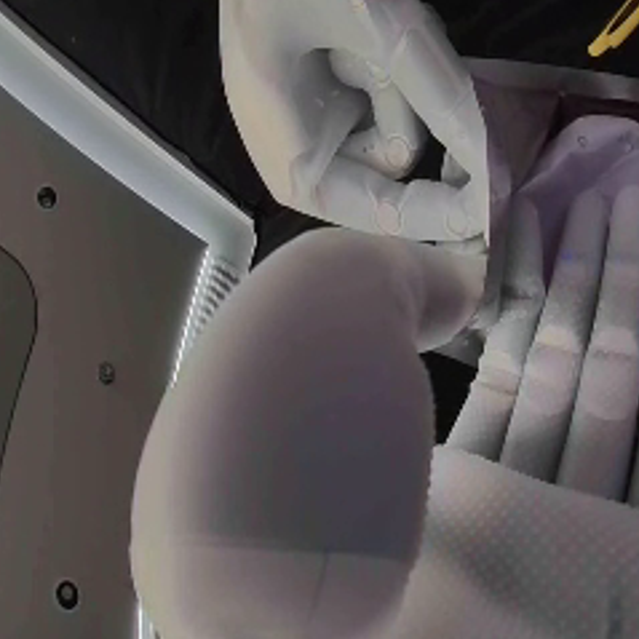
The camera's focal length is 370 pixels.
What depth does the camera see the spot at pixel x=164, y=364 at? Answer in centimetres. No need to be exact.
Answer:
Roughly 129 centimetres.
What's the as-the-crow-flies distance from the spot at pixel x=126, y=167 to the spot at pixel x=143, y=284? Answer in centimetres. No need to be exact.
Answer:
Roughly 39 centimetres.
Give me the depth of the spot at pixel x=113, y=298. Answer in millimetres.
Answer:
Roughly 1226 millimetres.
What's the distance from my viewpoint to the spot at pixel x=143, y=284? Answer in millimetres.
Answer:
Roughly 1302 millimetres.
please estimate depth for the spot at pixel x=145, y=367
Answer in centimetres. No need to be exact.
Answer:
Roughly 125 centimetres.
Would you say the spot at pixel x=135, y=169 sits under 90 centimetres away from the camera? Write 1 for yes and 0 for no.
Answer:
0
